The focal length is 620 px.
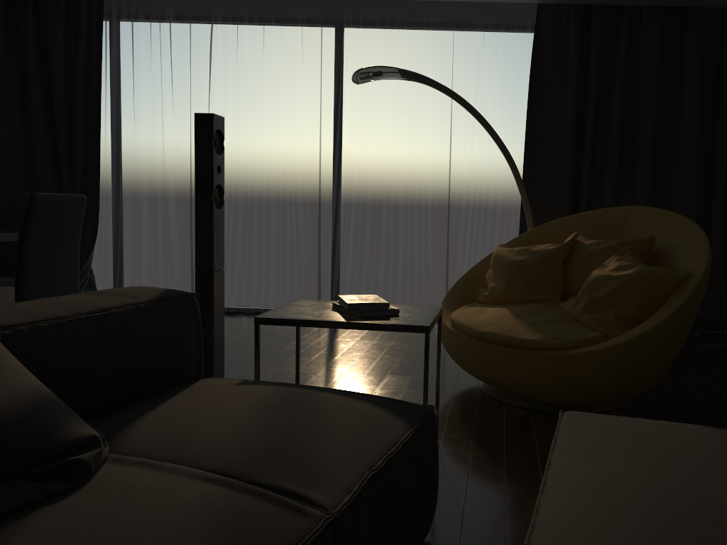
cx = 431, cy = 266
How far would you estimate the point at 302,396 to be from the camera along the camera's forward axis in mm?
1659

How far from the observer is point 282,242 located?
5325 mm

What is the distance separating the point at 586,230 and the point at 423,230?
1.85 metres

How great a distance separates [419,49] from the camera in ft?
17.0

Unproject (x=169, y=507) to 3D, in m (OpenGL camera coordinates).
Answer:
(-0.44, -0.40, -1.04)

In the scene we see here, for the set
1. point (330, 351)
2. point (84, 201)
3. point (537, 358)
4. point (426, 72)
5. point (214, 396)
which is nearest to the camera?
point (214, 396)

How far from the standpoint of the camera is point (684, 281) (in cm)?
282

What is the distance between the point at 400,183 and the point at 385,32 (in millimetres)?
1245

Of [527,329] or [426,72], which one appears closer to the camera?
[527,329]

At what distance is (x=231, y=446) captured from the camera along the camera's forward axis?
131 centimetres

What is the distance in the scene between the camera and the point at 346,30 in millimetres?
5154

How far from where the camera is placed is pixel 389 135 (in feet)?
17.3

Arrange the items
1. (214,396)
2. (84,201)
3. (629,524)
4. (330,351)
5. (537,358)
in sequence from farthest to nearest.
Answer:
1. (330,351)
2. (84,201)
3. (537,358)
4. (214,396)
5. (629,524)

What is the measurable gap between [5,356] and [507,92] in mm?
4562

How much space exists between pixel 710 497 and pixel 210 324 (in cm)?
181

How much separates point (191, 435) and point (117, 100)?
4.80 metres

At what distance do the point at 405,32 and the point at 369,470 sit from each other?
14.7 feet

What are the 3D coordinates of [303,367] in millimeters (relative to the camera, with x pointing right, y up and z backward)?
(-753, -595, -3651)

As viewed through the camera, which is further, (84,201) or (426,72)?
(426,72)

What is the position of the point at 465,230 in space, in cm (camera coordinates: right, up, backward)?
(28, 30, -525)

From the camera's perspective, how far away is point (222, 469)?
1.23 m

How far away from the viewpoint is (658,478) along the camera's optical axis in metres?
1.23

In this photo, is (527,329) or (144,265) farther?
(144,265)
